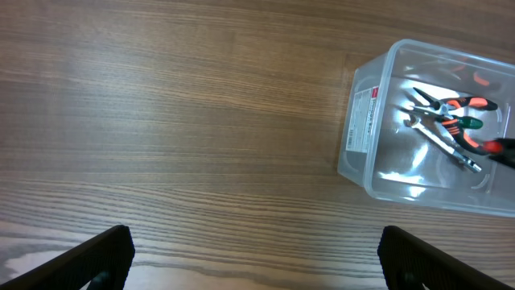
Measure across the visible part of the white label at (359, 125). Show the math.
True size ≈ 8.2 cm
Endpoints: (356, 150), (366, 89)
Size in the image = √((366 − 356)² + (150 − 89)²) = 62 px
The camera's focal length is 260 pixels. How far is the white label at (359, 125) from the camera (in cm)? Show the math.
Distance = focal length × true size ÷ size in the image = 260 × 8.2 ÷ 62 = 34.4 cm
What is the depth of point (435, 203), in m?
0.42
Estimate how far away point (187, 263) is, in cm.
36.9
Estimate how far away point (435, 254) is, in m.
0.07
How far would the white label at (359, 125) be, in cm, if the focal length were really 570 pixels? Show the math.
Distance = focal length × true size ÷ size in the image = 570 × 8.2 ÷ 62 = 75.4 cm
